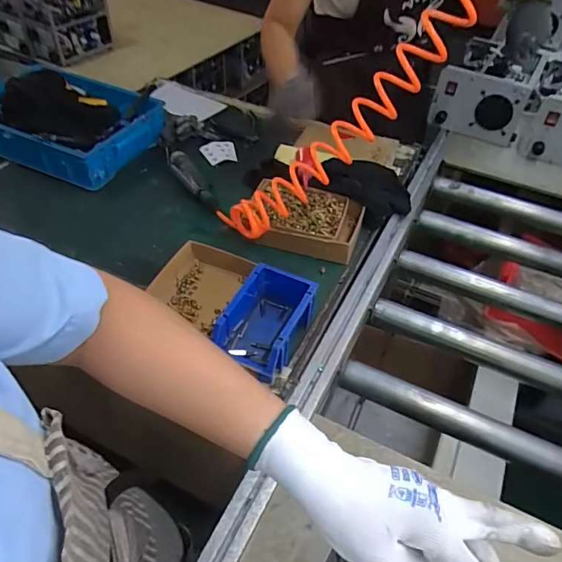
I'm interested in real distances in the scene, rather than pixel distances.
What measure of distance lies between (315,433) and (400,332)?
3.326ft

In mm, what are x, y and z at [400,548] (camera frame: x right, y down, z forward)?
(75, 167, 281)

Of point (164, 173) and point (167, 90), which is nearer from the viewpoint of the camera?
point (164, 173)

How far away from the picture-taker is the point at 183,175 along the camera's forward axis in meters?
0.975

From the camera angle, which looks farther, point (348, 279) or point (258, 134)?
point (258, 134)

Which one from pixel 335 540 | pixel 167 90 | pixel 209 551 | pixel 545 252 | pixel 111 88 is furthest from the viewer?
pixel 167 90

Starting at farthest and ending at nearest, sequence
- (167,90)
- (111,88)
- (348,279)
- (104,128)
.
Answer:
1. (167,90)
2. (111,88)
3. (104,128)
4. (348,279)

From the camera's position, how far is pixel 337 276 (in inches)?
32.31

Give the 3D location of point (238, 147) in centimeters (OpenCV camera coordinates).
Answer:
(-10.8, -33.5, 116.0)

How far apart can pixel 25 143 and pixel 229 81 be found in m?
1.736

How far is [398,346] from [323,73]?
0.768 meters

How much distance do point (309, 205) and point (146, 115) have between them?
47.0cm

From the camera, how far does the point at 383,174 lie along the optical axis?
0.994 m

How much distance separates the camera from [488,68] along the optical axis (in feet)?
4.296

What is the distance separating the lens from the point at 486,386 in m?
0.942

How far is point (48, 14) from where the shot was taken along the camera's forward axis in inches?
73.36

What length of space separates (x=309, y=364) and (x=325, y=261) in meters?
0.220

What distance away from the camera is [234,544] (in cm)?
51.7

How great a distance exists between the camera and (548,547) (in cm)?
29.6

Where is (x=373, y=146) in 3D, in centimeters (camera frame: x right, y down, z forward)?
(22.8, -33.2, 113.8)

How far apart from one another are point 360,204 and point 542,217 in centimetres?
48.9

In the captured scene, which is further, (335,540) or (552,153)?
(552,153)

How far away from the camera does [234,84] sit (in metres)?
2.505
